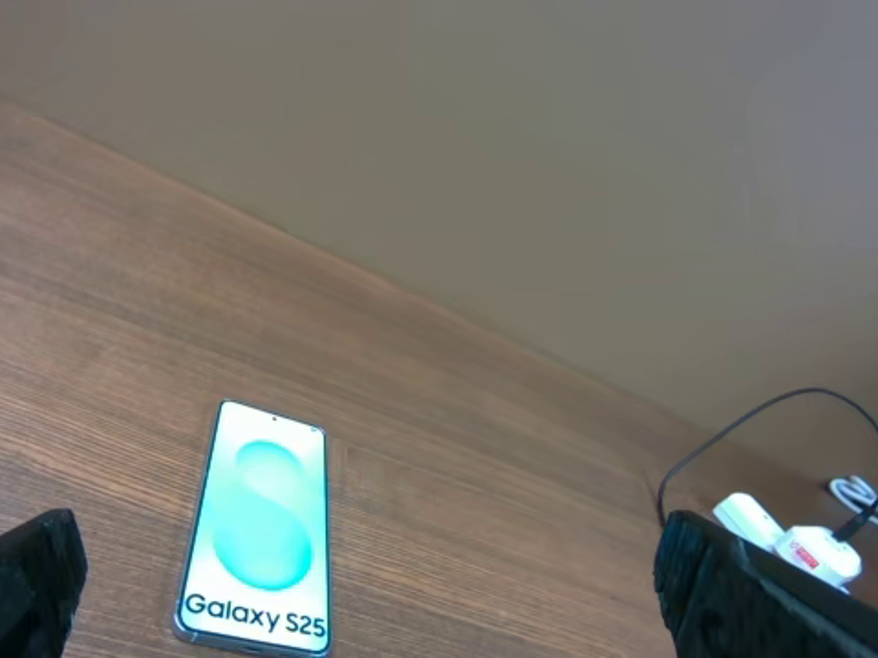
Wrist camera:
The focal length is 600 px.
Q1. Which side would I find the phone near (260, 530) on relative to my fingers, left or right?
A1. Left.

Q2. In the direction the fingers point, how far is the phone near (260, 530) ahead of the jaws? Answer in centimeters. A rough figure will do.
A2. Roughly 15 cm.

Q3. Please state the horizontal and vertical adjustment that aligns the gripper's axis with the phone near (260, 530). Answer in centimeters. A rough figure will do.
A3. Left: 6 cm; down: 15 cm.

